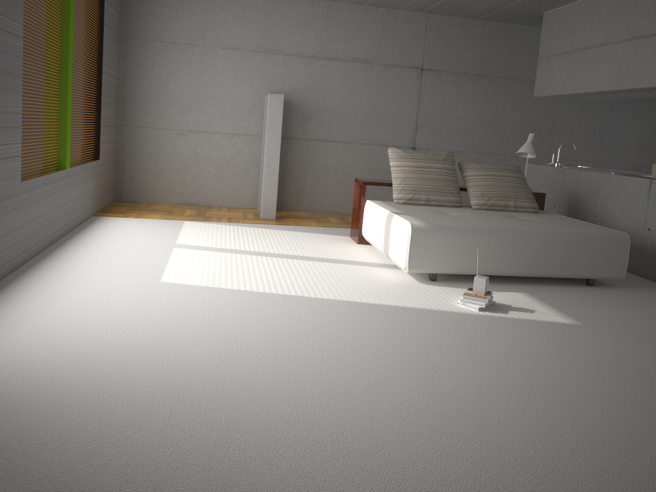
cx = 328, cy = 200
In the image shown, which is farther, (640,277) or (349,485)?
(640,277)

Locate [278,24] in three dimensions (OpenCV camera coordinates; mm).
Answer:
(-724, -2576, 8257)

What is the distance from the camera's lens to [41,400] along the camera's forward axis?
2.41 metres

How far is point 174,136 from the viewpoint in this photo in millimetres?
8208

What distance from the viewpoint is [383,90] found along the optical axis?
8662mm

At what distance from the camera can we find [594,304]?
4657 mm

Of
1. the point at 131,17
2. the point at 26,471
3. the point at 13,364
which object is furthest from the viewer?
the point at 131,17

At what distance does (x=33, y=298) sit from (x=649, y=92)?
21.1 feet

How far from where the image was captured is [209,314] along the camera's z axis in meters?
3.67

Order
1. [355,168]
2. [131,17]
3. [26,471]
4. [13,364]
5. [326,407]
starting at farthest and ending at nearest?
[355,168]
[131,17]
[13,364]
[326,407]
[26,471]

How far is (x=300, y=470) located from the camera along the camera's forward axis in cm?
206

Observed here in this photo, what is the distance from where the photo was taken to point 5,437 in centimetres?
212

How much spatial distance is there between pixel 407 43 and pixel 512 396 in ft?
22.1

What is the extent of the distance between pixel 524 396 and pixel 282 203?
20.0 ft

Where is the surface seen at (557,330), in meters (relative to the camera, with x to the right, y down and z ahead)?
(1.58, 0.90, 3.90)

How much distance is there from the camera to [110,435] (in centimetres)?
219

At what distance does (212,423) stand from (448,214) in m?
3.81

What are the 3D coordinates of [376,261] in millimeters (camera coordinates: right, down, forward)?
(478, 603, 5595)

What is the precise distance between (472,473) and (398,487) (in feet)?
1.04

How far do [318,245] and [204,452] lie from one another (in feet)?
13.3

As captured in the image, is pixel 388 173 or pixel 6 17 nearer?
pixel 6 17

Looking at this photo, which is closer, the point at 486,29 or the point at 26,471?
the point at 26,471

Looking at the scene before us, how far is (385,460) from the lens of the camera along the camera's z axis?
7.13 ft
